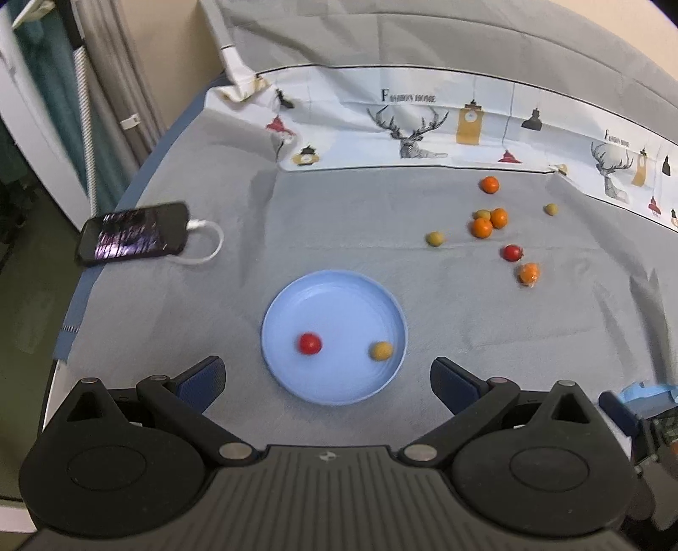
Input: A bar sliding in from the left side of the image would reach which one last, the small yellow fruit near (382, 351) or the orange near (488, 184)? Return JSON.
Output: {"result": "the orange"}
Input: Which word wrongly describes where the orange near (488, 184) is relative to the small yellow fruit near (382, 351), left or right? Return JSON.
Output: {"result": "left"}
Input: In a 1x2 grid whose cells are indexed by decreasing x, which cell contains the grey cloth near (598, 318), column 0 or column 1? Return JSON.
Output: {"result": "column 0"}
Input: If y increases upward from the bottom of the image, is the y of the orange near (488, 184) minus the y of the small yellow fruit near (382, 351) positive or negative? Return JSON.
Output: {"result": "positive"}
